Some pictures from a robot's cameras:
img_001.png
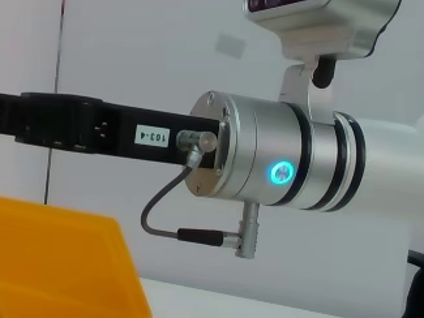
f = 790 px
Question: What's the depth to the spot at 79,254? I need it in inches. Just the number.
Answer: 21.0

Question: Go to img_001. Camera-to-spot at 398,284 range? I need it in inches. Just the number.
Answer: 32.6

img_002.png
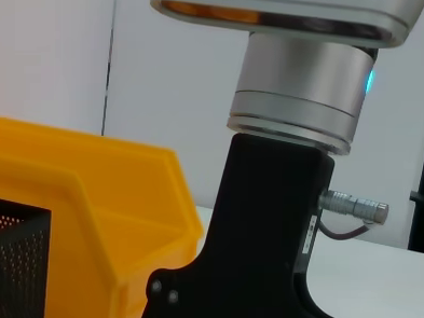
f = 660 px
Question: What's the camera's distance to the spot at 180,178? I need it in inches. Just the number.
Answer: 20.1

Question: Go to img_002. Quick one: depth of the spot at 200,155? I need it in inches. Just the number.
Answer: 33.8

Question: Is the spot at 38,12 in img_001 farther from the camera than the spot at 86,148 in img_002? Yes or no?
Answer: yes

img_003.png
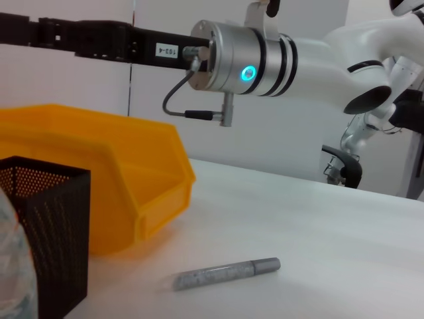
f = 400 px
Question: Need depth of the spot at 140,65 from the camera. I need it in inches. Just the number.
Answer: 32.7

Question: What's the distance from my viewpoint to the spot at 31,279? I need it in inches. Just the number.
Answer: 6.6

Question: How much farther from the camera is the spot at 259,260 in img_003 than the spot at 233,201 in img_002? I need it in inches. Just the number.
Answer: 6.6

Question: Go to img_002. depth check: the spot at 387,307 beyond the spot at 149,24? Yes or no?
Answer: no

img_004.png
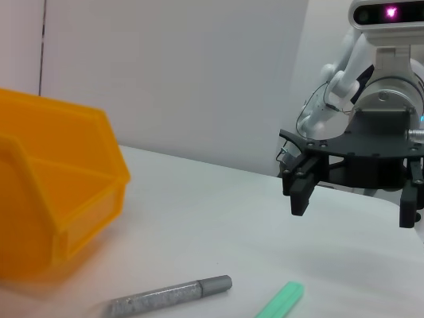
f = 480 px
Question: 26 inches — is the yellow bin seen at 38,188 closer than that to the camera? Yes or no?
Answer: yes

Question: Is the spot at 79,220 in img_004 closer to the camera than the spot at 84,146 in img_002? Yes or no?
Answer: yes

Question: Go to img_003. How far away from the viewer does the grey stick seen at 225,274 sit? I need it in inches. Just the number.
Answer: 15.0

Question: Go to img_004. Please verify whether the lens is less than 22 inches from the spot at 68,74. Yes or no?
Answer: no

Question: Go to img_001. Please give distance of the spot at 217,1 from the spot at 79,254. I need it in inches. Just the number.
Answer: 16.1

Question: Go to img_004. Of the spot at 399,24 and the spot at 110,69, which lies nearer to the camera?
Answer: spot at 399,24

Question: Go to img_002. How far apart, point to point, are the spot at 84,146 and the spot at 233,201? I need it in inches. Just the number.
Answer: 12.2

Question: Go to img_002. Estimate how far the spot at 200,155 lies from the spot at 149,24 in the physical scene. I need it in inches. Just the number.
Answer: 7.2

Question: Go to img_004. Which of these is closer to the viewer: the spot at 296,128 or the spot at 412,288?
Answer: spot at 412,288

